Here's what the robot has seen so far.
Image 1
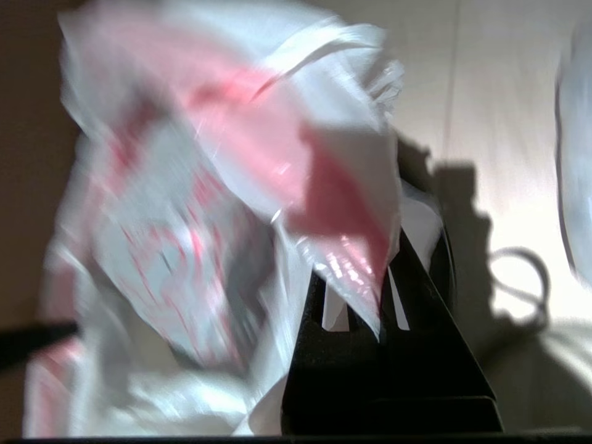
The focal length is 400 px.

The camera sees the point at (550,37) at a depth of 45cm.
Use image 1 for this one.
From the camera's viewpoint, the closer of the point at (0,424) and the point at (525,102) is the point at (525,102).
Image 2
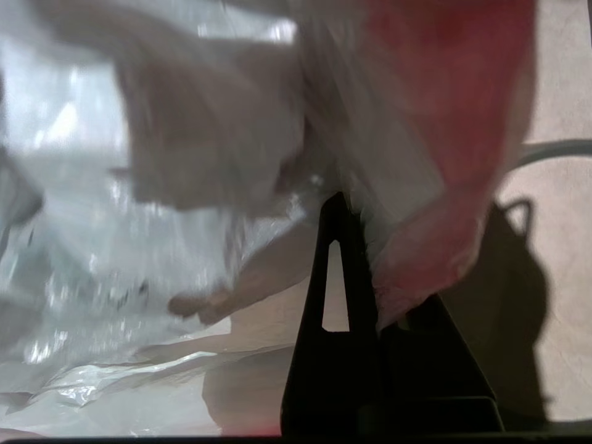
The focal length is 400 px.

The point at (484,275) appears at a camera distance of 30cm.
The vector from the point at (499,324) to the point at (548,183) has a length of 12cm.
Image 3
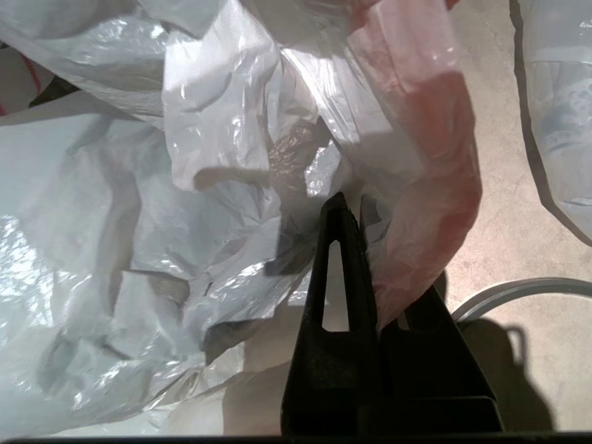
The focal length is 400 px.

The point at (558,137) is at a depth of 28cm.
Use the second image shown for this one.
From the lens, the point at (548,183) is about 28cm away.
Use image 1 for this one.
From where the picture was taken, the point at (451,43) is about 49cm away.
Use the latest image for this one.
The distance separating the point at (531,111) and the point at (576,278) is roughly 14cm.
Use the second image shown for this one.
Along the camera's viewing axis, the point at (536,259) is 29cm out.
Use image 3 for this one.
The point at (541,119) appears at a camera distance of 30cm.
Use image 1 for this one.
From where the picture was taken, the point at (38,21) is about 62cm away.
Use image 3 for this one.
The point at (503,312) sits 32cm from the camera.
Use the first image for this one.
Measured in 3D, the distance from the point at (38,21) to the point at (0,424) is 62cm.
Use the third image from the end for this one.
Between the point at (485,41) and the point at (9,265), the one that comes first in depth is the point at (485,41).
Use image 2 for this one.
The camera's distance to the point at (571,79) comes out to 26cm.
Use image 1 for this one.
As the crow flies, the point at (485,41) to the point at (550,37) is 7cm.
